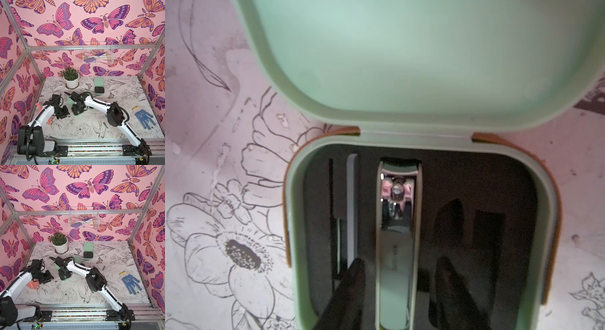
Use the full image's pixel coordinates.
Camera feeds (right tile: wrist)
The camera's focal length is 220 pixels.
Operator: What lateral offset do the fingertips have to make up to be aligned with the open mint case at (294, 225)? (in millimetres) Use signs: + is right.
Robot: -47
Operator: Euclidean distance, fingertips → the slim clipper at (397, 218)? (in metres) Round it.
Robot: 0.02
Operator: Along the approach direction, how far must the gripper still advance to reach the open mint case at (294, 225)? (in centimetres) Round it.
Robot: 1
